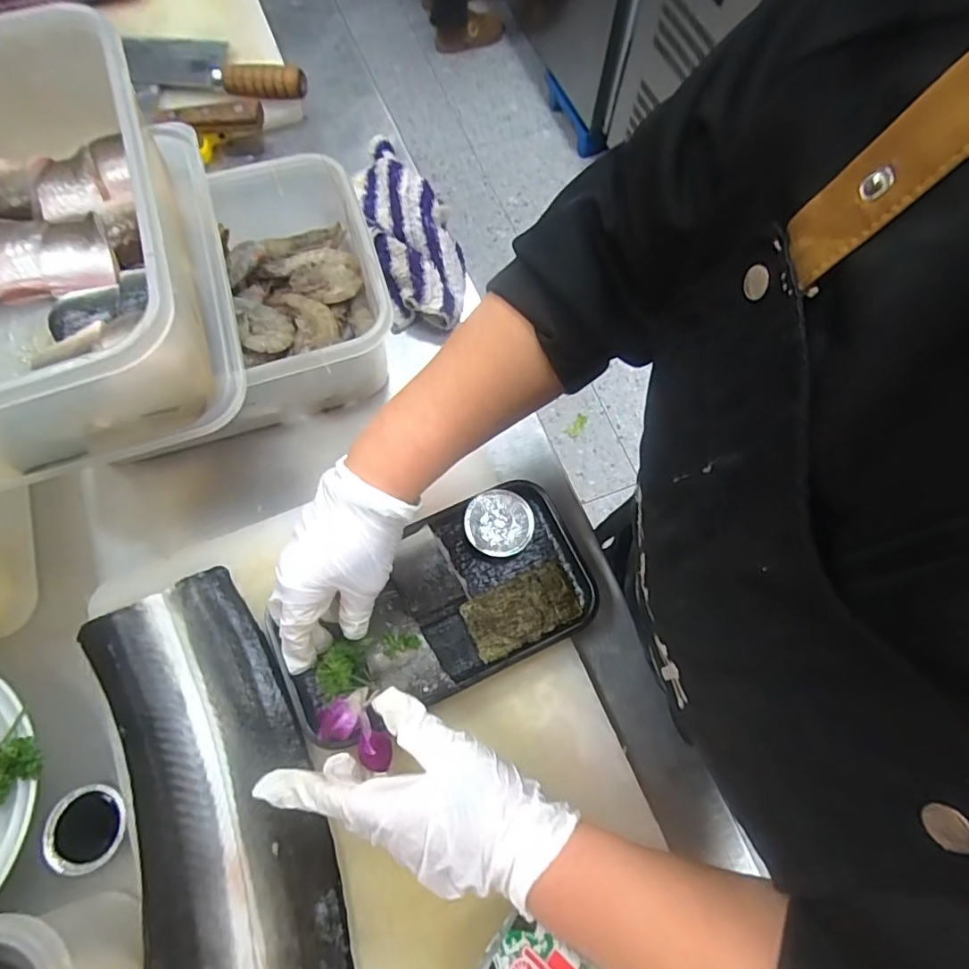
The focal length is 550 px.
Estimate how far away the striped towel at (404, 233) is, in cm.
58.4
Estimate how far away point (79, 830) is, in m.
0.391
